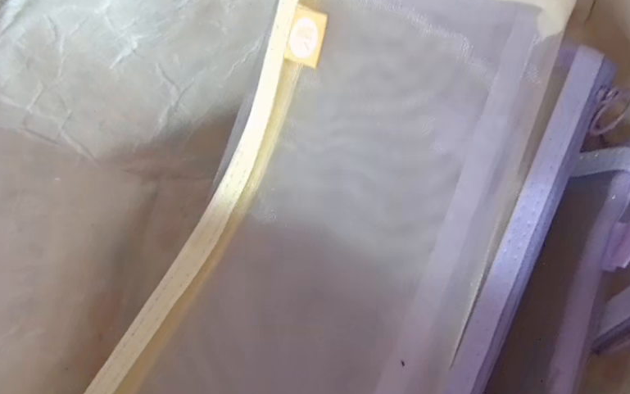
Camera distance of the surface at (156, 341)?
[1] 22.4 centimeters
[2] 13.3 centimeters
[1] 22.4 centimeters
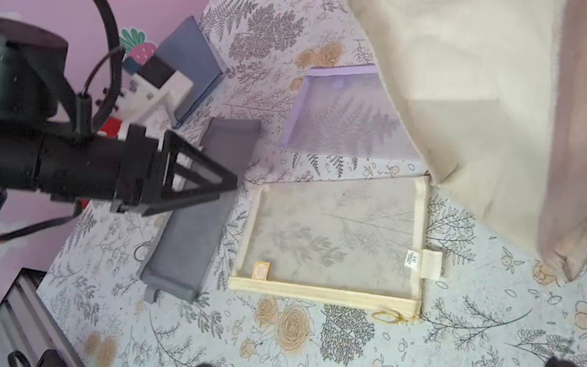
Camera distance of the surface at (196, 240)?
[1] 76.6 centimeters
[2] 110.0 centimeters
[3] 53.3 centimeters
[3] 53.3 centimeters
